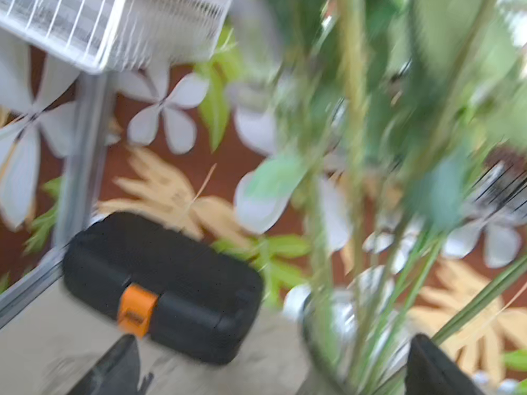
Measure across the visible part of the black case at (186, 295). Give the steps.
Real size ≈ 23.9 cm
Opposite edges: (70, 242), (250, 325)
Size in the image = √((250 - 70)² + (325 - 242)²) = 198 px
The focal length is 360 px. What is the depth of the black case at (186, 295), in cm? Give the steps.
Distance = focal length × real size / size in the image = 360 × 23.9 / 198 = 43.5 cm
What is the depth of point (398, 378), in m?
0.169
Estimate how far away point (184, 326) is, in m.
0.401
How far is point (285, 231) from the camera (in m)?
0.555
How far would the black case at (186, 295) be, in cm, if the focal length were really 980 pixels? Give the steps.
Distance = focal length × real size / size in the image = 980 × 23.9 / 198 = 118.3 cm
